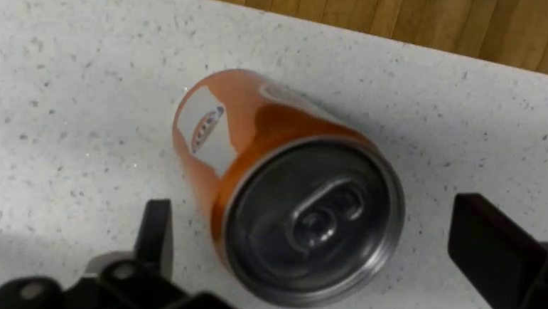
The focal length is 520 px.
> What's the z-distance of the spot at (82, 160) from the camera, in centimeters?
22cm
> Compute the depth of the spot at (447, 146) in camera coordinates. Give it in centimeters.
28cm
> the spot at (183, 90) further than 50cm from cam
no
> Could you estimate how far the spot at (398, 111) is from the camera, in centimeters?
26cm
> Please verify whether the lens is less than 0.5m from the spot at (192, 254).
yes
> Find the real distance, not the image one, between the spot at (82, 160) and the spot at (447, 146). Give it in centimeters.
18cm
